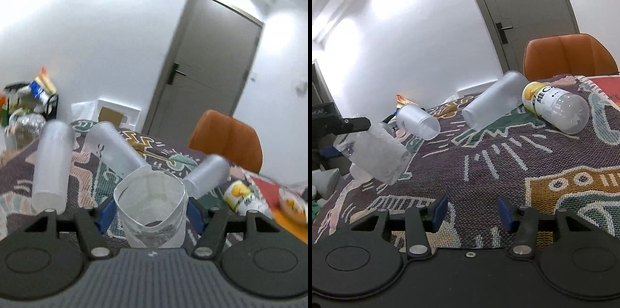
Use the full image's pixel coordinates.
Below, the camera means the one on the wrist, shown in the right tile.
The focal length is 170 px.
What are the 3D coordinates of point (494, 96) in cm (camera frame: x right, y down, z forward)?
(5.7, -11.6, 34.1)

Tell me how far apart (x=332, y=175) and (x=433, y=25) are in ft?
5.836

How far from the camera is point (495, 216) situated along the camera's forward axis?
17.4cm

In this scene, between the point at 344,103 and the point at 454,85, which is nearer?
the point at 454,85

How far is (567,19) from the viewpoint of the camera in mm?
1086

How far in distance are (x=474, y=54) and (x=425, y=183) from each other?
167.1cm

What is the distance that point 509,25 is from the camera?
1.302 m

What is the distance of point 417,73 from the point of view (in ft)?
5.957

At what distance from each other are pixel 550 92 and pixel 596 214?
0.194 metres

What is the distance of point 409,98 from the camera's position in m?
2.022

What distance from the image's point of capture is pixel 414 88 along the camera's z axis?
6.330ft

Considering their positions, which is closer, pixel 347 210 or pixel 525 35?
pixel 347 210

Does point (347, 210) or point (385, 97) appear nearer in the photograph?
point (347, 210)

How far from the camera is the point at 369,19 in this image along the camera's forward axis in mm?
1465

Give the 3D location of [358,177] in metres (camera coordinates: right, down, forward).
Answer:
(-0.239, 0.052, 0.341)

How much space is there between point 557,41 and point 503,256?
3.034 ft

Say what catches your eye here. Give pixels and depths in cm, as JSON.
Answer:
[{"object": "patterned woven tablecloth", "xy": [513, 165], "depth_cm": 22.9}]

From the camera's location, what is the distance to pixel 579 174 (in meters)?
0.164
